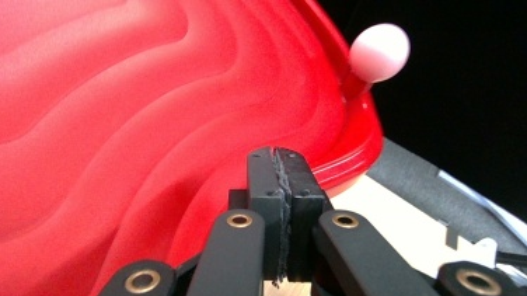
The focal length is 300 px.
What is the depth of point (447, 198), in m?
1.514
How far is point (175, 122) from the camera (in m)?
0.125
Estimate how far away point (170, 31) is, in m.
0.131
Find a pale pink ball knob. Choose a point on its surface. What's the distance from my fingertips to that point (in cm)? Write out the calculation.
Where the fingertips would meet: pixel (270, 185), depth ≈ 11.2 cm
Pale pink ball knob: pixel (379, 54), depth ≈ 16.7 cm
Forward = object depth − fingertip depth = 16.7 − 11.2 = 5.5 cm
Right of the fingertips ≈ 6.5 cm
Down from the fingertips ≈ -6.9 cm
Straight-line distance = √(forward² + right² + down²) = √(5.5² + 6.5² + (-6.9)²) = 11.0 cm
